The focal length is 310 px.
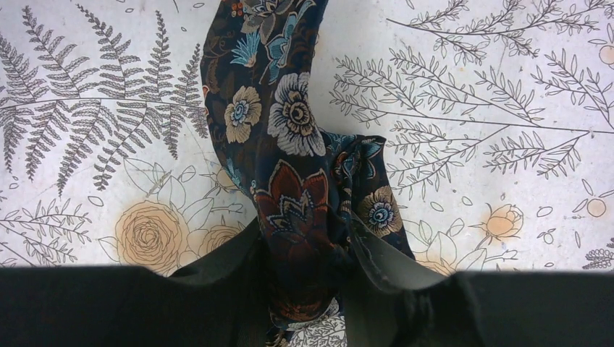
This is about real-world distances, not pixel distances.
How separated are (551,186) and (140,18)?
231 mm

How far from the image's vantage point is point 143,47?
16.4cm

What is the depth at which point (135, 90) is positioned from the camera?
0.17 m

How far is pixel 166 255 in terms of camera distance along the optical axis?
0.544 feet

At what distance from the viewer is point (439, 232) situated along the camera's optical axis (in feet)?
0.53

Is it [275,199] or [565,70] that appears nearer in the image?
[275,199]

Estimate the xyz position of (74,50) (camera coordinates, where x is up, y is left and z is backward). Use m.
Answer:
(0.068, 0.126, -0.165)

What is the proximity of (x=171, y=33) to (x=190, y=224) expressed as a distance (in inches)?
3.98

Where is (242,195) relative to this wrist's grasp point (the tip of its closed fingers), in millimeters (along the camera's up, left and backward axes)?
(9, 35, -14)

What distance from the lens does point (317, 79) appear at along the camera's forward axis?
16.1 cm

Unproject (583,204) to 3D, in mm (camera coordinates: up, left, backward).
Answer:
(-14, -140, -158)

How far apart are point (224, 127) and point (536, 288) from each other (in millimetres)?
112

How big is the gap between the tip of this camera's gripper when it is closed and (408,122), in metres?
0.07

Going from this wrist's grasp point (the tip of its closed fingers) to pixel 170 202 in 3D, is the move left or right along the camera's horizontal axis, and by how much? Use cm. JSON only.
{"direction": "left", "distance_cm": 7.3}

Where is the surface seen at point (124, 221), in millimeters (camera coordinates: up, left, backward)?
(-24, 99, -166)

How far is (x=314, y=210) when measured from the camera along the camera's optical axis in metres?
0.09

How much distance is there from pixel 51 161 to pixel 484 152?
0.23 metres

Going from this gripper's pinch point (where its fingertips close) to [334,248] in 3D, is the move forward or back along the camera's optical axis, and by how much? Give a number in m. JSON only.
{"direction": "back", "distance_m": 0.053}

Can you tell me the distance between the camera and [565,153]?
0.516ft

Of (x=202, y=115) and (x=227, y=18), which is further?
(x=202, y=115)

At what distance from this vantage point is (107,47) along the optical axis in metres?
0.17

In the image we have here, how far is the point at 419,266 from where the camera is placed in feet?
0.26

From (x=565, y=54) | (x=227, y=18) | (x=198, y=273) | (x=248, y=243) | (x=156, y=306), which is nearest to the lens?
(x=156, y=306)

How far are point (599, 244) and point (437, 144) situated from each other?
0.10 m

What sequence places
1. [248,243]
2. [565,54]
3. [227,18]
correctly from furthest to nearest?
[565,54] > [227,18] > [248,243]

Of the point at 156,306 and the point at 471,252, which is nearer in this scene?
the point at 156,306

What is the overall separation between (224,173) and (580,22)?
196mm
